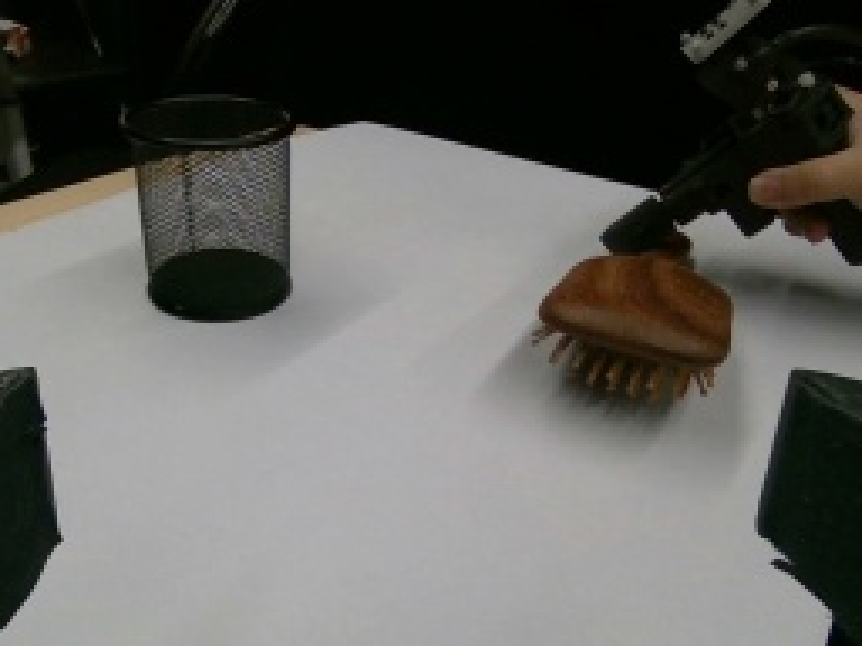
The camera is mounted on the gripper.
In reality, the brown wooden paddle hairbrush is 87 millimetres wide.
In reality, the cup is 76 millimetres wide.
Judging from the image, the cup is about 125 millimetres long.
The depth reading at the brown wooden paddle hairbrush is 332 millimetres.
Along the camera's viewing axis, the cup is 381 millimetres out.
